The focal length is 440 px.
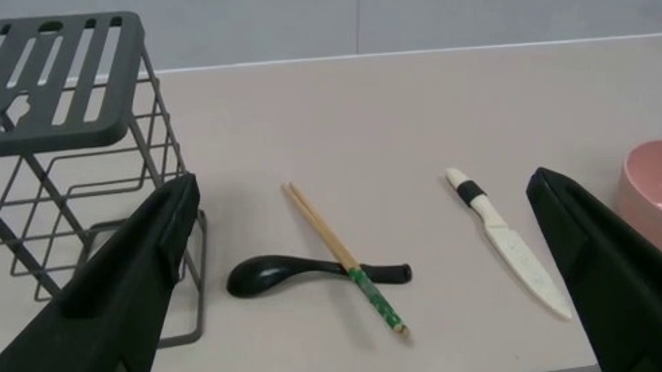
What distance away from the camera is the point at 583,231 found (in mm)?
102

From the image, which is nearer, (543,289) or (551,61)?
(543,289)

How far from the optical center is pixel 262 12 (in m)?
0.735

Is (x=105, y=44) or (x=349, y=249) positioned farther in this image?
(x=349, y=249)

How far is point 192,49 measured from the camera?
755 mm

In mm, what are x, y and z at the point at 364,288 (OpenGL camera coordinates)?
(27, -83, -352)

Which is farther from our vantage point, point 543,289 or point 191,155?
point 191,155

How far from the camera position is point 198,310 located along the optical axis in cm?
36.2

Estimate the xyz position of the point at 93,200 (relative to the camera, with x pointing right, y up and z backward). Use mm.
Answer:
(-261, -17, -488)

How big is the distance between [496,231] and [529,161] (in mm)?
151

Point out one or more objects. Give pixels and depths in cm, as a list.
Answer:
- chopsticks (344, 257): 38.3 cm

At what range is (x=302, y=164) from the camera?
54.0 cm

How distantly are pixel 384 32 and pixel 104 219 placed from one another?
546 mm

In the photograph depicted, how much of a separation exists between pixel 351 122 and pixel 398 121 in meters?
0.064

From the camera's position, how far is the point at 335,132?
595mm

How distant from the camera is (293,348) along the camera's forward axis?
1.123ft

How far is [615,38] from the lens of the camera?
0.839 metres

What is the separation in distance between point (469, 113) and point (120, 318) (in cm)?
60.5
